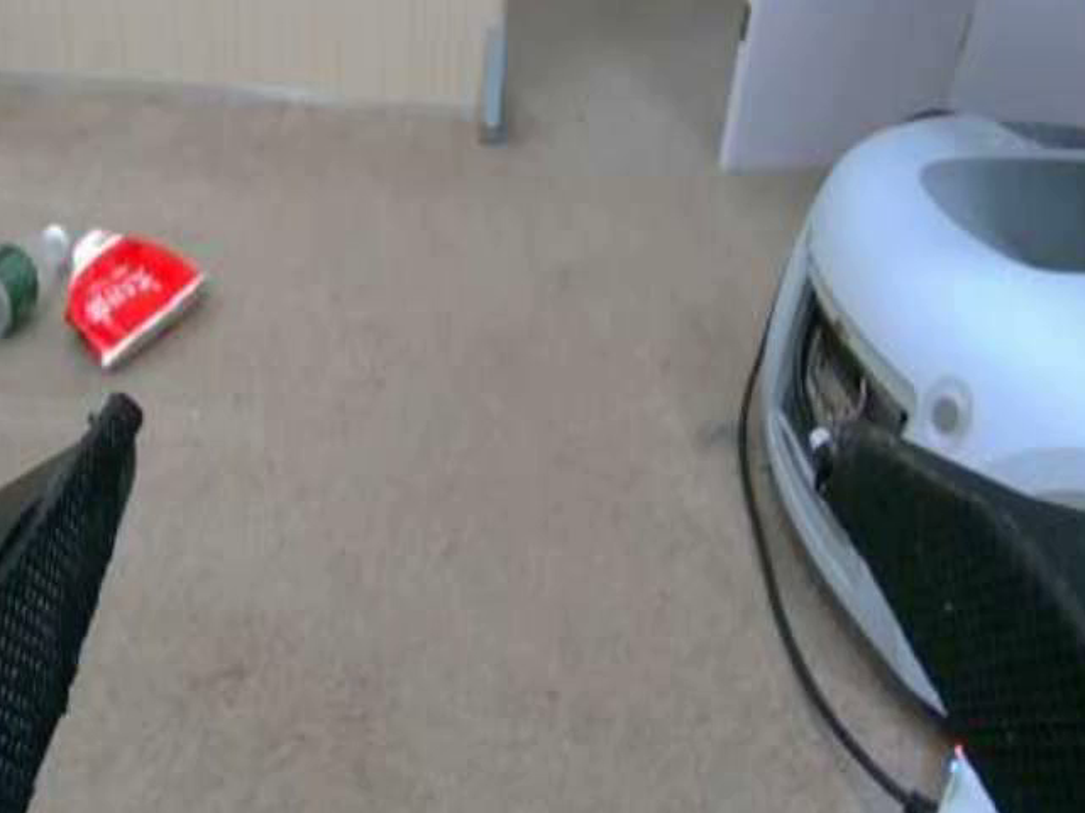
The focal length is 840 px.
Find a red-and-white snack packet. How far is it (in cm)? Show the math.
Location: (131, 288)
Edges: (73, 323), (166, 247)
Span in pixels = √((166 − 73)² + (323 − 247)²) = 120 px
Real span ≈ 13.3 cm
Distance from the camera = focal length × real span / span in pixels = 840 × 13.3 / 120 = 93.1 cm
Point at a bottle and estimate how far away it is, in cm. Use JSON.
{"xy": [12, 280], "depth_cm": 86.3}
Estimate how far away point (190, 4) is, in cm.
143.3
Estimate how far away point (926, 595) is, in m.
0.11
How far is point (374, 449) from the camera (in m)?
0.78
